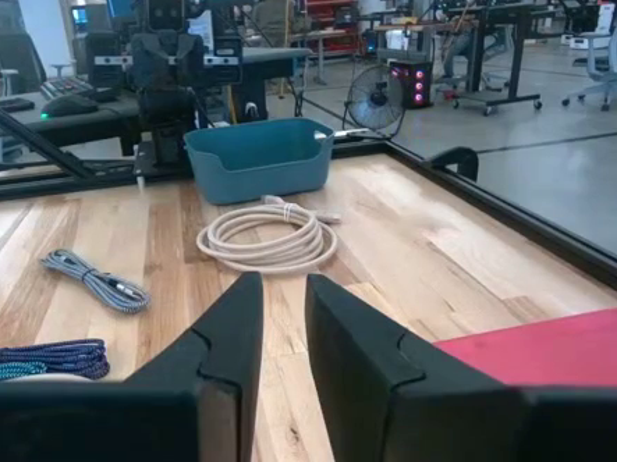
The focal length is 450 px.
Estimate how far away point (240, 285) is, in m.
0.096
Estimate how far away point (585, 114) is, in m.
4.248
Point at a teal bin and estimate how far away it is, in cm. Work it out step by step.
Position in the image: (248, 174)
Opposite edges: (192, 169), (330, 151)
Size in the image = sqrt((330 - 192)^2 + (169 - 151)^2) = 139 px
Real size ≈ 18.8 cm
Distance = focal length * real size / size in the image = 450 * 18.8 / 139 = 60.9 cm
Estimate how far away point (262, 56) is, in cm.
116.6
